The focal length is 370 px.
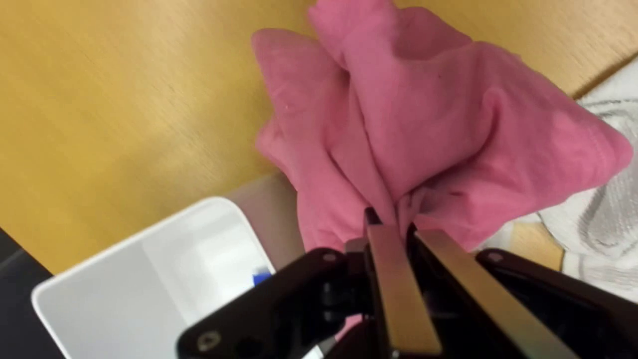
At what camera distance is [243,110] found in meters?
0.458

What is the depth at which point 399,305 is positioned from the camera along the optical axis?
3.46 inches

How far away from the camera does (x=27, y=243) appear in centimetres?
62.3

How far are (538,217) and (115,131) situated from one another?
0.549 m

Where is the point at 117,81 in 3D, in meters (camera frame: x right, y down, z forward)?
(-0.273, -0.136, 0.492)

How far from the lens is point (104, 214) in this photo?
56.4 centimetres

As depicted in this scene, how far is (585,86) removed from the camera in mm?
359

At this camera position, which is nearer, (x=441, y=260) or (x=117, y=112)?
(x=441, y=260)

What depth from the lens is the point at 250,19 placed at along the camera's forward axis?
0.423 metres

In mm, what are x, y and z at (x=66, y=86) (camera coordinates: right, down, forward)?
(-357, -135, 514)

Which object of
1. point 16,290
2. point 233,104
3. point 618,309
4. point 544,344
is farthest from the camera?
point 16,290

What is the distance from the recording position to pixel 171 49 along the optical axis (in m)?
0.460

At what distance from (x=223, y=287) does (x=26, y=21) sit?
45.7cm

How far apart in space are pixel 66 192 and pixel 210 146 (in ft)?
0.889

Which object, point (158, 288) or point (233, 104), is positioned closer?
point (233, 104)

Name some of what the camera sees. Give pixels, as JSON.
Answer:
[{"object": "pink shirt", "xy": [439, 114]}]

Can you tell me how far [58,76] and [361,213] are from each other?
54.4cm

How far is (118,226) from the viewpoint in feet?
1.853
